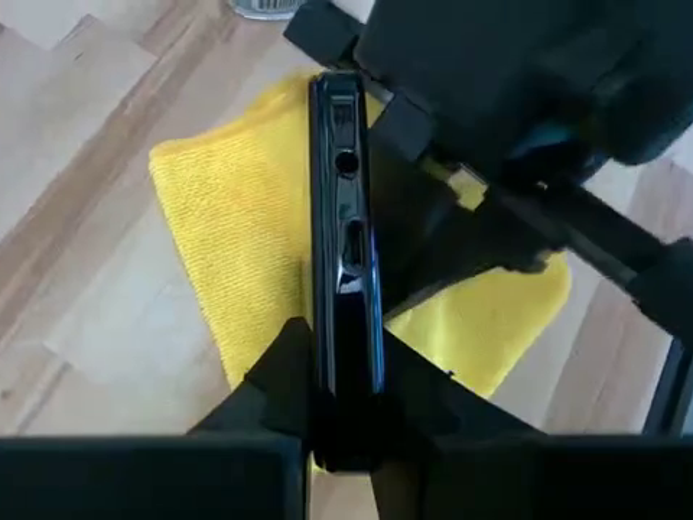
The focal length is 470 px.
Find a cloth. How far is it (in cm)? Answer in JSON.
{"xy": [250, 266], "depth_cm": 13.6}
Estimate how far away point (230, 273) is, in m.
0.135
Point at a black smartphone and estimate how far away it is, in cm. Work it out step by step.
Pixel: (345, 273)
Opposite edges: (342, 72), (350, 469)
Apparent span = √((350 - 342)² + (469 - 72)²) = 397 px
Physical span ≈ 7.2 cm
Distance from the camera = focal length · physical span / apparent span = 470 · 7.2 / 397 = 8.5 cm
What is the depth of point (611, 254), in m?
0.119
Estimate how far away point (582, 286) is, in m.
0.261
